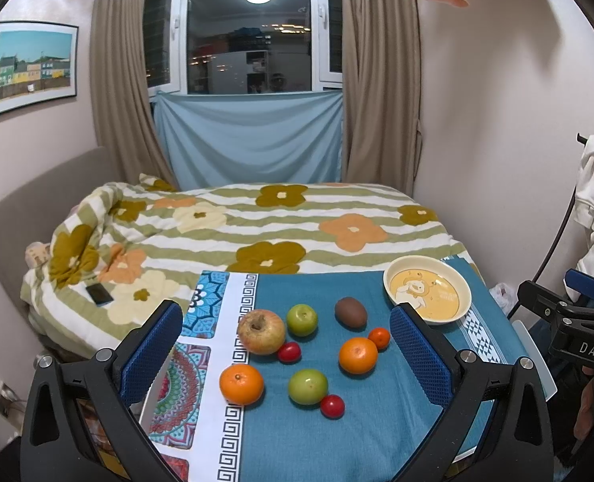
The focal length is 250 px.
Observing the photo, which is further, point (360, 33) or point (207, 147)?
point (207, 147)

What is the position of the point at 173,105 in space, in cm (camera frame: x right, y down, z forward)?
(-83.0, -91.5, 132.1)

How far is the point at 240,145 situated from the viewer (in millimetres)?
1549

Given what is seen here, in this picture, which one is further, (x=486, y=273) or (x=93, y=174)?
(x=93, y=174)

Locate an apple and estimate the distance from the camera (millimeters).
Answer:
(261, 332), 332 millimeters

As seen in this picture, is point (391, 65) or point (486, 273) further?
point (391, 65)

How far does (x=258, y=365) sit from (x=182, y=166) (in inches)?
63.22

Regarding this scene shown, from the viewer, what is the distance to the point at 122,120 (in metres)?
1.201

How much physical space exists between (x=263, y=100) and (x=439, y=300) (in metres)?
1.515

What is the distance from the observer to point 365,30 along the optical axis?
3.320 feet

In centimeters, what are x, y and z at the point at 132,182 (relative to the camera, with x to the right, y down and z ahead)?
(-120.1, -42.3, 146.4)

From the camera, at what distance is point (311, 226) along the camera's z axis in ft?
3.441

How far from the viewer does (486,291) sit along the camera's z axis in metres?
0.441

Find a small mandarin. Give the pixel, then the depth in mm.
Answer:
[380,336], 352 mm

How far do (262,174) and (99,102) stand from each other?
1326 millimetres

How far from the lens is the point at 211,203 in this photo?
1219 mm

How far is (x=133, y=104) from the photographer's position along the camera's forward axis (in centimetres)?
114.8

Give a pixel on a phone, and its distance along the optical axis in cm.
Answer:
(99, 294), 64.7 cm

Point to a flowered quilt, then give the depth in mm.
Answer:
(249, 228), 1057 mm

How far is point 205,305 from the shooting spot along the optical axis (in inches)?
17.23

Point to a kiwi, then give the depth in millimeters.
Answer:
(351, 312), 396 millimeters

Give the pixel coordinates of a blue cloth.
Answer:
(321,447)

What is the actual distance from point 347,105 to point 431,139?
0.573m
